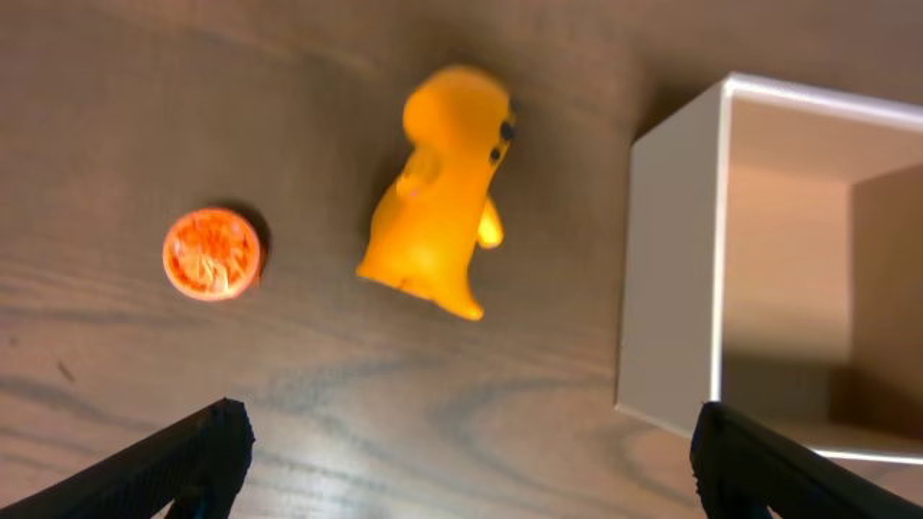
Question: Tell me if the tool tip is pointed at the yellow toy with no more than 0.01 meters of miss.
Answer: no

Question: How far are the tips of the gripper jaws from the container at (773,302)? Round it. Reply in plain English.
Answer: About 0.33 meters.

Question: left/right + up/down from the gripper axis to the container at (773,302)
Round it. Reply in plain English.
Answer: You'd move 0.23 meters right and 0.11 meters down.

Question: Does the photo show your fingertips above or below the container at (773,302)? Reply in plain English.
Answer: In the photo, the fingertips are below the container at (773,302).

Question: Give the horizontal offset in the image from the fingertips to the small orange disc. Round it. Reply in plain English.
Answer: That's 0.14 meters left.

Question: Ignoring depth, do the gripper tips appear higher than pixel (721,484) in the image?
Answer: Yes.

